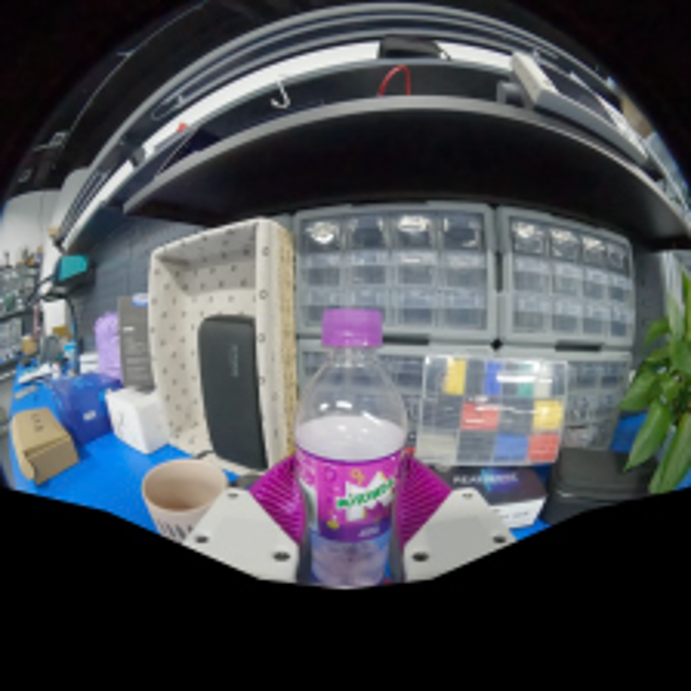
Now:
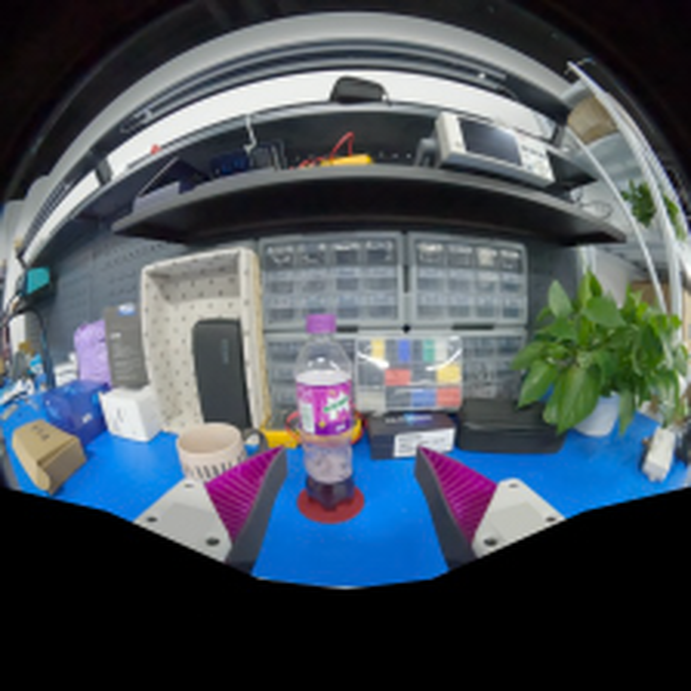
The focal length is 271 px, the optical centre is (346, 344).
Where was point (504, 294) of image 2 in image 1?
[613, 303]
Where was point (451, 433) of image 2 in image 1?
[540, 504]
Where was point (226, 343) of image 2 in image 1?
[236, 350]
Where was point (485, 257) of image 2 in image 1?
[592, 250]
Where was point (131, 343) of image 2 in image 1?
[143, 339]
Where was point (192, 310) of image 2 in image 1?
[211, 303]
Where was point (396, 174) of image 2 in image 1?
[475, 109]
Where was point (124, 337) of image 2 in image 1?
[137, 332]
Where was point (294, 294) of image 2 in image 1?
[340, 287]
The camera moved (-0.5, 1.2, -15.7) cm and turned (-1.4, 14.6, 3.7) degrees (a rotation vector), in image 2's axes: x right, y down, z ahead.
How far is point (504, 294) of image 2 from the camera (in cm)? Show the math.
Same point in image 1: (613, 303)
Lens distortion: too large to triangulate
Estimated depth ≈ 48.5 cm
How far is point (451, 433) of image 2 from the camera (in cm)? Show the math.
Same point in image 1: (540, 504)
Lens distortion: too large to triangulate
Estimated depth ≈ 40.2 cm
